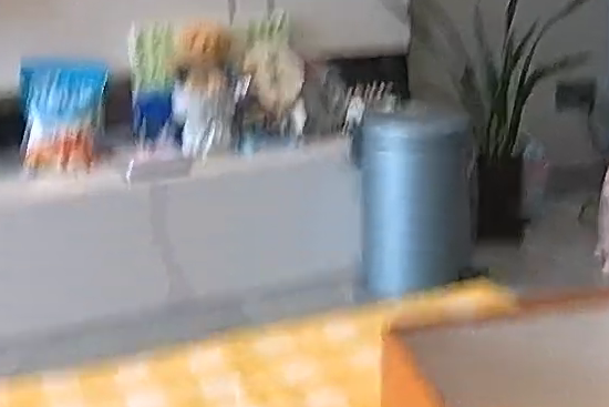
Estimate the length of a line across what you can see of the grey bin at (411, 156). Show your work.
Actual size ≈ 22.7 cm
Opposite edges: (363, 203), (469, 197)
Size in pixels = √((469 − 363)² + (203 − 197)²) = 106 px
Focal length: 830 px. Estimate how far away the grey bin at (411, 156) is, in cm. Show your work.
Distance from the camera = focal length × actual size ÷ size in pixels = 830 × 22.7 ÷ 106 = 177.7 cm
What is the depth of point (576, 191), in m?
2.336
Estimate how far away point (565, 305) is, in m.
0.492
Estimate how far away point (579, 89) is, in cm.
228.1
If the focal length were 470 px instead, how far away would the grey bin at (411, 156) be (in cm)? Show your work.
Distance from the camera = focal length × actual size ÷ size in pixels = 470 × 22.7 ÷ 106 = 100.7 cm
